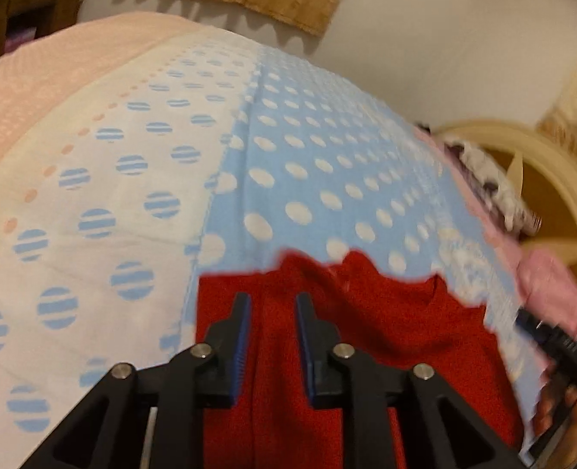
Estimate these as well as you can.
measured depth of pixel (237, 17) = 1323 millimeters.
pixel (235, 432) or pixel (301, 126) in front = Pixel (235, 432).
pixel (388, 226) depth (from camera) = 342 millimeters.
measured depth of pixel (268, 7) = 1252 millimeters.
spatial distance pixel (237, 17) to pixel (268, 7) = 226 millimeters.
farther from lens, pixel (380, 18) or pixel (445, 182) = Pixel (380, 18).
